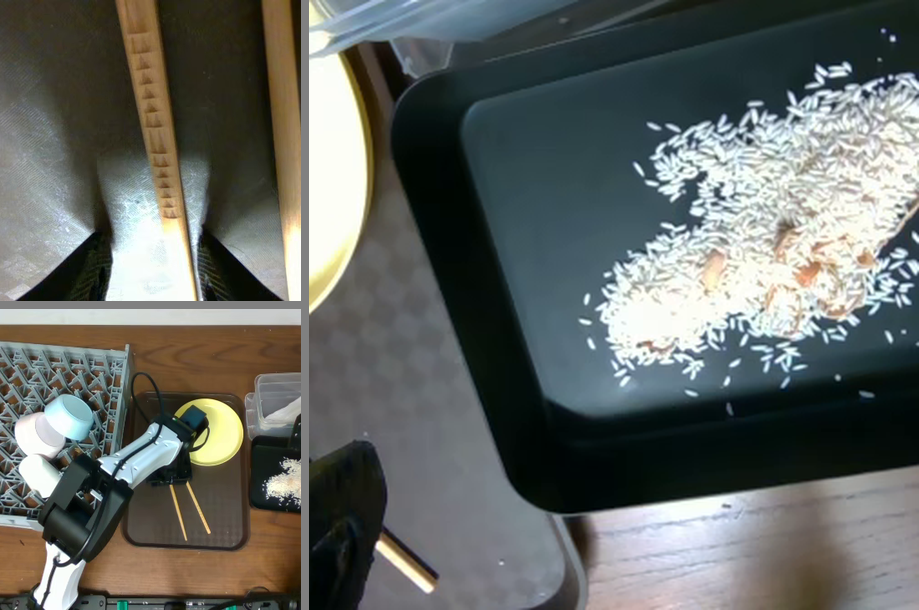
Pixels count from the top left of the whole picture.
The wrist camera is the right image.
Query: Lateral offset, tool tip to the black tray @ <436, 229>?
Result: Left 9.1 cm
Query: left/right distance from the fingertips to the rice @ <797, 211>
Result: Right 5.3 cm
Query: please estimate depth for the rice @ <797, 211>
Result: About 24.2 cm
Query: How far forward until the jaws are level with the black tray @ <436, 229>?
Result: About 14.6 cm
